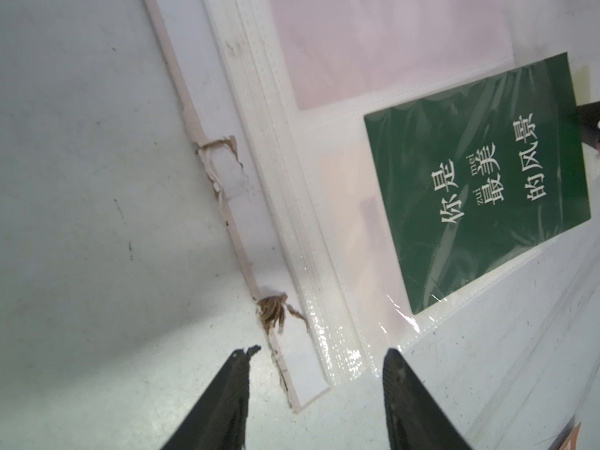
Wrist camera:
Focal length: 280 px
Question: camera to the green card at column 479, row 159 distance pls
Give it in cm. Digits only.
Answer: 15.4

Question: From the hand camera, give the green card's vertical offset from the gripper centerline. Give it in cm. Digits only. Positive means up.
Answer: 3.9

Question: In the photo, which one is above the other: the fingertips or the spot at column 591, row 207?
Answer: the spot at column 591, row 207

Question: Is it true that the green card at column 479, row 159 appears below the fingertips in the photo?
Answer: no

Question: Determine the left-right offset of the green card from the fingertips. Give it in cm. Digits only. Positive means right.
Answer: 9.5

